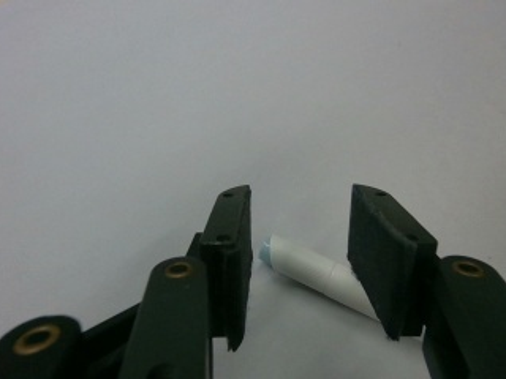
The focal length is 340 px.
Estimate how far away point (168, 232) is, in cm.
15.0
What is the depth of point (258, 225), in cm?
15.2
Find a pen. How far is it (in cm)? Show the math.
Pixel: (310, 273)
Edge pixels: (316, 290), (331, 259)
Size in pixels = √((331 − 316)² + (290 − 259)²) = 34 px
Physical size ≈ 1.3 cm
Distance = focal length × physical size / size in pixels = 340 × 1.3 / 34 = 13.0 cm
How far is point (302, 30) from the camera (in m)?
0.239
